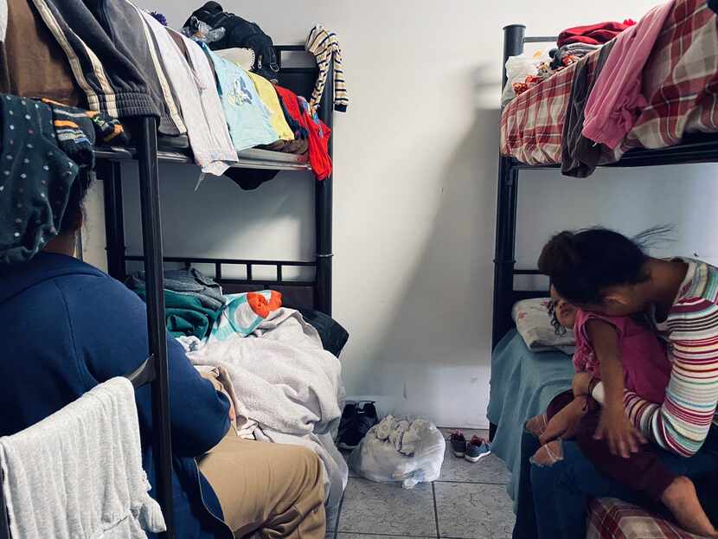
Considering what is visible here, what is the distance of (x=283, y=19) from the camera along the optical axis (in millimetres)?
2422

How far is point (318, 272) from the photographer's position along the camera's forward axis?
2.52m

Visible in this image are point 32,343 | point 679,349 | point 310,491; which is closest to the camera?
point 32,343

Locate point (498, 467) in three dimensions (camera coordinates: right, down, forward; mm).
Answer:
(547, 776, 2316)

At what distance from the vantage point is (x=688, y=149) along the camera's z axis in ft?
3.53

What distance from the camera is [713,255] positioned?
7.98ft

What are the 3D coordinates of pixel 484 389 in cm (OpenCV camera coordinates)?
(55, 53, 262)

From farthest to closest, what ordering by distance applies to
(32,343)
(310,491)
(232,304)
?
(232,304)
(310,491)
(32,343)

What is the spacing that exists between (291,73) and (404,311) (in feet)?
3.63

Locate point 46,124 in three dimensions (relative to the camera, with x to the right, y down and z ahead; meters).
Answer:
(-0.38, -0.18, 0.72)

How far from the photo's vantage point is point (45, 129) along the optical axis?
0.72 m

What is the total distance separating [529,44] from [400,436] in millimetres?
1626

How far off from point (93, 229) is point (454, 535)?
1.80m

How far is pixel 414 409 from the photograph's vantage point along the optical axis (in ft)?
8.71

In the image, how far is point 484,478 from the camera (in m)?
2.24

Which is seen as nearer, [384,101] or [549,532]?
[549,532]

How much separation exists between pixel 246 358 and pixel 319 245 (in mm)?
818

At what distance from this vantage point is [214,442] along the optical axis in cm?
121

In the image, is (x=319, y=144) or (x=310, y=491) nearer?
(x=310, y=491)

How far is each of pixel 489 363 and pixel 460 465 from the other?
19.3 inches

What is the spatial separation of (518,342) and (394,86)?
115 centimetres

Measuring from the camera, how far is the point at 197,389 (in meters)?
1.16

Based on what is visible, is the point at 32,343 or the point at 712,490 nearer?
the point at 32,343
